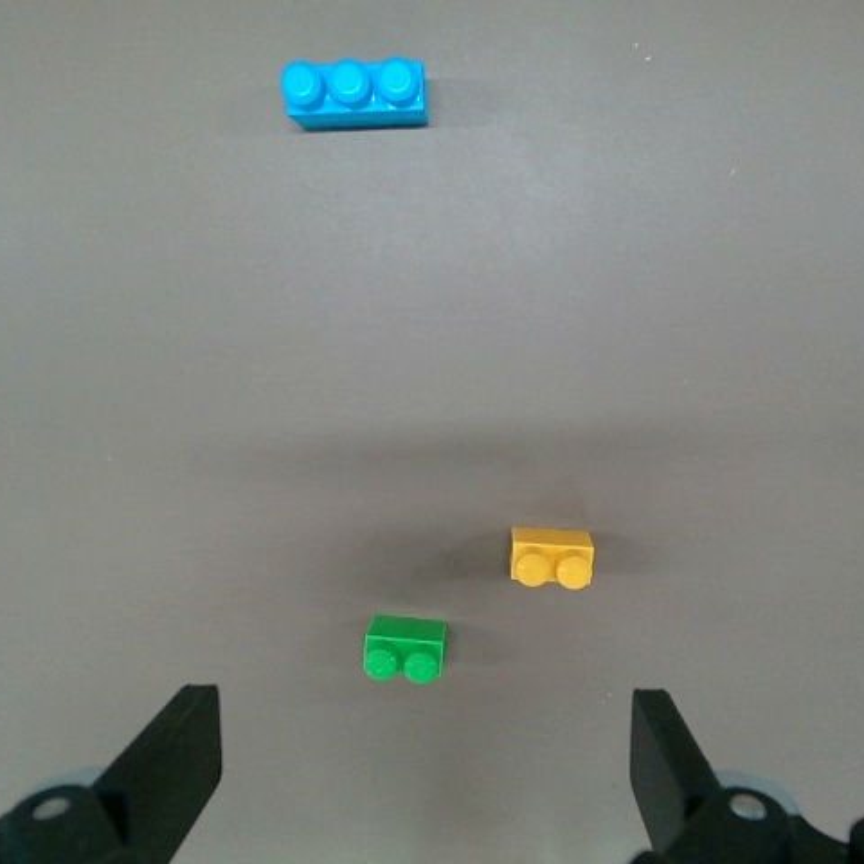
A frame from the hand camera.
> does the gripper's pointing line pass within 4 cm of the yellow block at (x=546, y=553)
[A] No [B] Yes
[A] No
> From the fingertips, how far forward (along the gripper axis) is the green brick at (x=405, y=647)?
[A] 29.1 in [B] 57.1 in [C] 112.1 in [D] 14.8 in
[D] 14.8 in
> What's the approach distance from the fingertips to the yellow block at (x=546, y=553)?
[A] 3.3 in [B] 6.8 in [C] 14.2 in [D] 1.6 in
[C] 14.2 in
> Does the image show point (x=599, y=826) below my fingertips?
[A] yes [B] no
[A] yes
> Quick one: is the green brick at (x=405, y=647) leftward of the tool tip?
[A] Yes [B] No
[A] Yes
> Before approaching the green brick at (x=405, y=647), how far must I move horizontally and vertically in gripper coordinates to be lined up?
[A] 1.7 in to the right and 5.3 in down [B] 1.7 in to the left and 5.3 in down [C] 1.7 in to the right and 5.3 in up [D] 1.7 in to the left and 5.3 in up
[B] 1.7 in to the left and 5.3 in down
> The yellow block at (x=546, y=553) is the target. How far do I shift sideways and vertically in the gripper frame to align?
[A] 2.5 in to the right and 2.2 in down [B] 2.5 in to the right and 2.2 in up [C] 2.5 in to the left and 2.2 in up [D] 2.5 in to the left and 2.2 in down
[A] 2.5 in to the right and 2.2 in down
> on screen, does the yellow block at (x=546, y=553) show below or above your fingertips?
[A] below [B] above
[B] above
